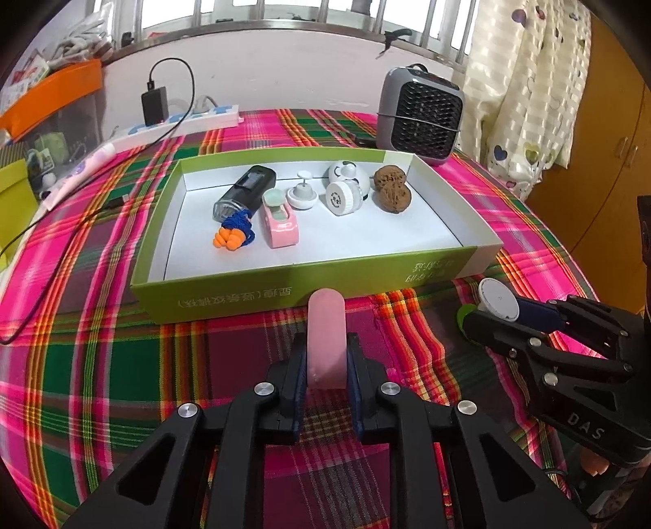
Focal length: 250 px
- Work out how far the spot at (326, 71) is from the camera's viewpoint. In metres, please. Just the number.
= 0.430
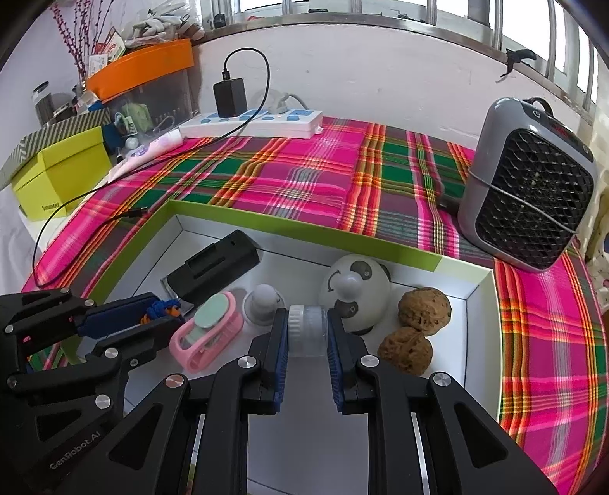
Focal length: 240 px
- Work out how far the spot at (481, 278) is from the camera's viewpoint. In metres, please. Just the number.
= 0.118
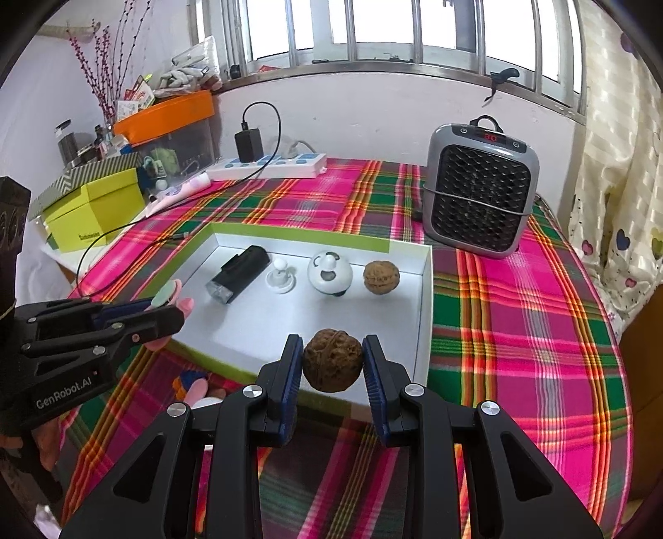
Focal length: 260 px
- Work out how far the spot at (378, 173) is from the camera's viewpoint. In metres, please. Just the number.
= 0.428
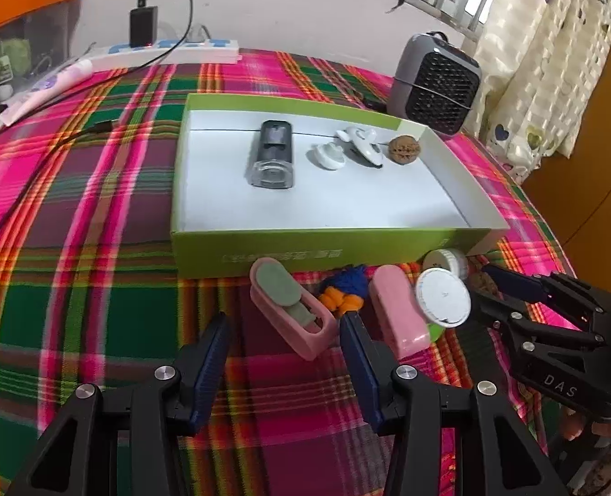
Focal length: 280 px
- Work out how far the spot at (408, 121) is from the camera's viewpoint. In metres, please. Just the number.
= 0.253
